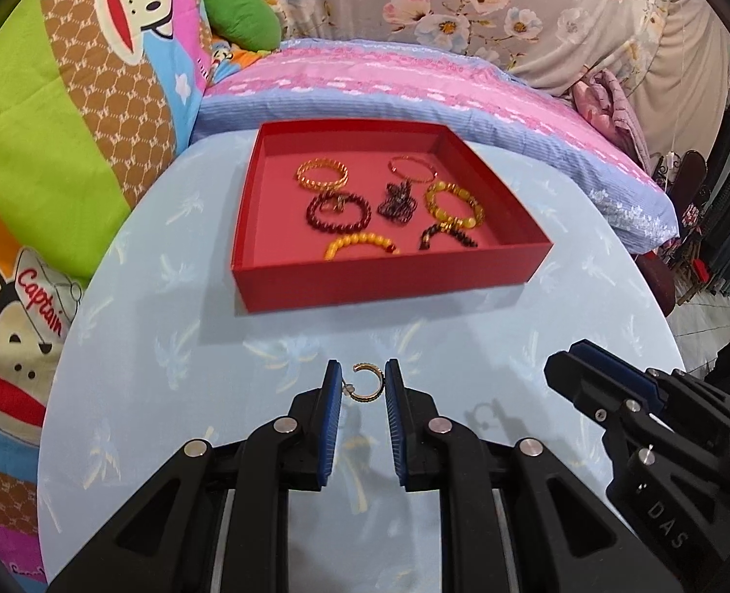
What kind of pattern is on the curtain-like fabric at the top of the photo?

Flowers

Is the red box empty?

No

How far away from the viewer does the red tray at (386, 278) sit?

19.9 cm.

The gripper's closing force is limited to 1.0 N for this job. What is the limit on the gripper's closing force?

The gripper's closing force is limited to 1.0 N.

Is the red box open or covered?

Open

